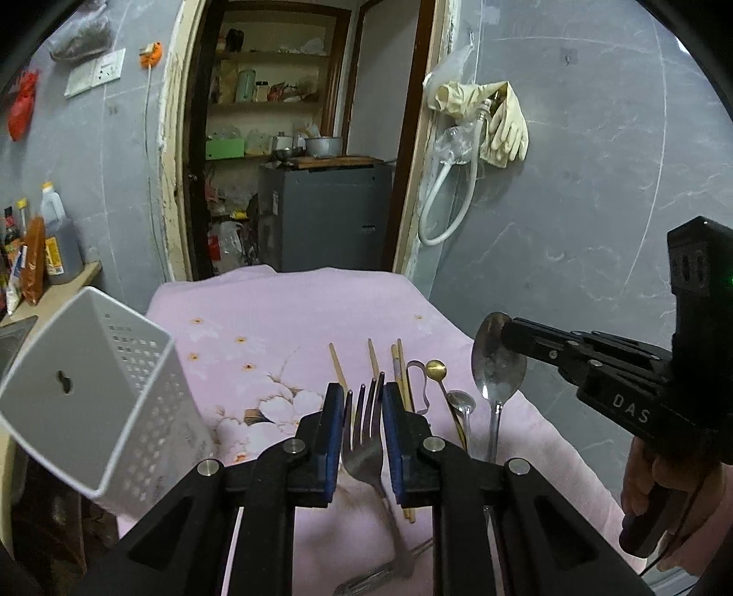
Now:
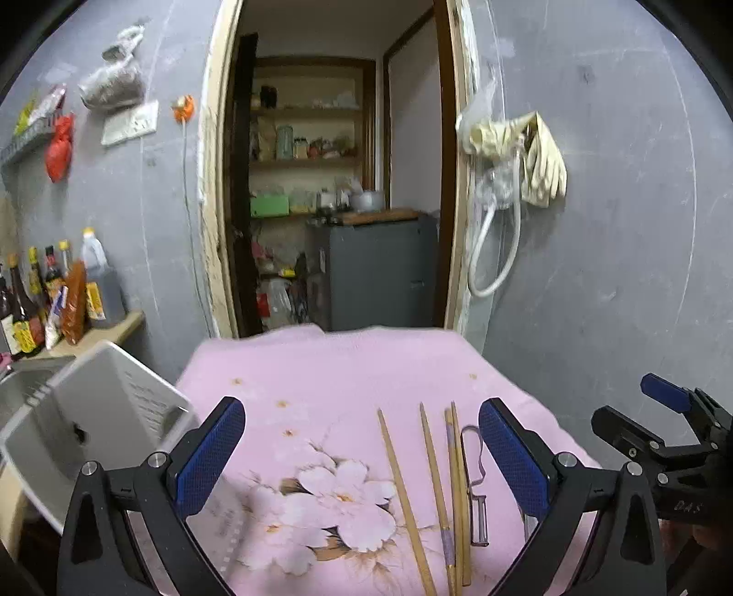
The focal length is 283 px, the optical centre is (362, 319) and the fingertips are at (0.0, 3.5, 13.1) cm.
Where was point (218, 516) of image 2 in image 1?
[194, 447]
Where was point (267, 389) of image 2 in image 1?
[225, 326]
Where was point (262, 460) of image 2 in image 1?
[225, 394]
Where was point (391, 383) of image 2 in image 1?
[342, 320]
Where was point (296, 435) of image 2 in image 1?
[255, 368]
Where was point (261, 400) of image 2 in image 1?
[220, 336]
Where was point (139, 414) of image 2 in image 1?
[116, 355]
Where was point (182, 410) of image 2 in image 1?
[163, 345]
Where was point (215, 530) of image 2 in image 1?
[192, 460]
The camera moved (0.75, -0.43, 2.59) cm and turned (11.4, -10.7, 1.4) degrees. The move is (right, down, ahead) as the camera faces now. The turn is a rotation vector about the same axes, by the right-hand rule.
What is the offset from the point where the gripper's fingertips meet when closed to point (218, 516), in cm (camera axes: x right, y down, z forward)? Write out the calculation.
In image 1: (194, 447)
Lens distortion: too large to triangulate
Estimated depth: about 14.4 cm
Right of the camera: about -10.2 cm
Down from the camera: about 14.0 cm
From the fingertips = (right, down, depth) - fingertips = (-10.2, 14.0, 14.4) - (0.0, 3.5, 13.1) = (-10.2, 10.5, 1.3) cm
Is that point where the fingertips would close? no
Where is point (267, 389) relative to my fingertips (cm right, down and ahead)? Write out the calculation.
In image 1: (225, 326)
Lens distortion: too large to triangulate
Estimated depth: about 34.0 cm
Right of the camera: about -12.2 cm
Down from the camera: about 9.0 cm
From the fingertips = (right, down, depth) - fingertips = (-12.2, 9.0, 34.0) - (0.0, 3.5, 13.1) = (-12.2, 5.5, 20.9) cm
Is that point where the fingertips would close? no
